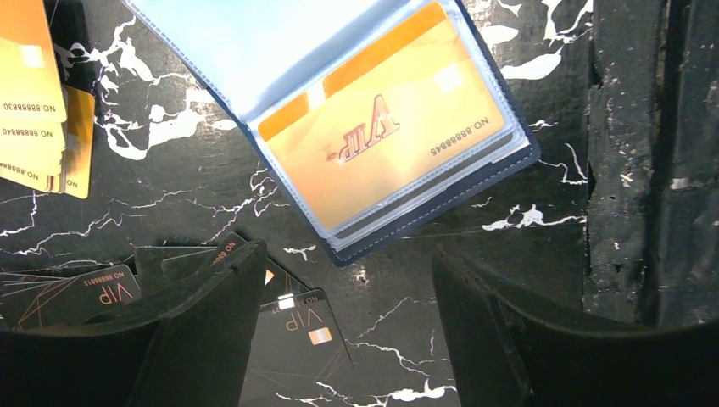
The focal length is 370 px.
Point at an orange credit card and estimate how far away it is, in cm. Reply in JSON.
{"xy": [400, 109], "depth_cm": 14.4}
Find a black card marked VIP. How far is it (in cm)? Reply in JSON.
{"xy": [66, 301], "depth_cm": 19.8}
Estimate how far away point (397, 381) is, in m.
0.20
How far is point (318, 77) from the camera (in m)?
0.14
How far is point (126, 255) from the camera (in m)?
0.19
